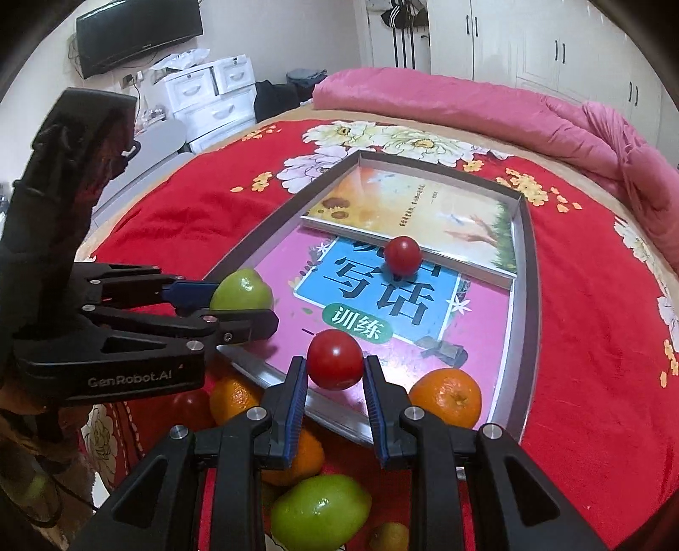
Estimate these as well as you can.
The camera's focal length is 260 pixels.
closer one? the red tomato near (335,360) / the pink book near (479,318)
The red tomato
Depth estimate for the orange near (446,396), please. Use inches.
4.3 in
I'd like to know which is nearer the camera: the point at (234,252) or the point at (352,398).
The point at (352,398)
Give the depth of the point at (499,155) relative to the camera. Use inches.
13.1 in
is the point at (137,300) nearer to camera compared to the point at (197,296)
Yes
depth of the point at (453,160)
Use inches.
12.9 in
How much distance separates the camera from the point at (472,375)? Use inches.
5.7 in
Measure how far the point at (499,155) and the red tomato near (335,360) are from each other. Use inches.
17.5 in
